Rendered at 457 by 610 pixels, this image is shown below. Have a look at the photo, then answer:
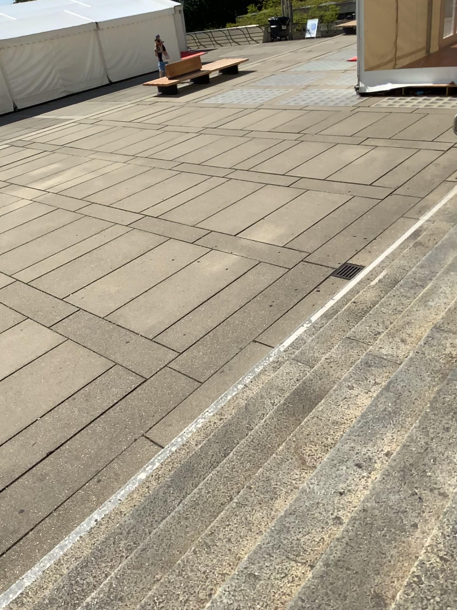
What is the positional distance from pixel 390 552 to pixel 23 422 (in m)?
3.02

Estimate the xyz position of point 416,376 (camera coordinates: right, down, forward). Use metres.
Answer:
(1.00, 0.41, 2.68)

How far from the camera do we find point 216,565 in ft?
6.91

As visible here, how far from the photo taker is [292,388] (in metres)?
3.37

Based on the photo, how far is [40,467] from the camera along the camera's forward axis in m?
3.48

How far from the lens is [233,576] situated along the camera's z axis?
6.47ft

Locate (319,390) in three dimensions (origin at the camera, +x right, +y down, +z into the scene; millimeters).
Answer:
(570, 575, 3143)

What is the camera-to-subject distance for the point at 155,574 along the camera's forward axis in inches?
89.4

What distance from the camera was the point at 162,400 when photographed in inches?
154

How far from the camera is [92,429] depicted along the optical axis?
3.75 metres

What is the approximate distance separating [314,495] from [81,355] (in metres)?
2.94

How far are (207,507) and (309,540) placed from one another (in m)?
0.69

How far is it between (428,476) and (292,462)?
735 millimetres

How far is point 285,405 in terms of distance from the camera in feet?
10.4

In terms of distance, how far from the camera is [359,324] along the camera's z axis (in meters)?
3.77

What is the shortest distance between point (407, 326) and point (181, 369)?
6.11 feet

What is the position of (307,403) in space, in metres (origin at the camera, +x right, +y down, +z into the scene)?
(0.49, 0.63, 3.07)

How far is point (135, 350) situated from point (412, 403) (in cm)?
275
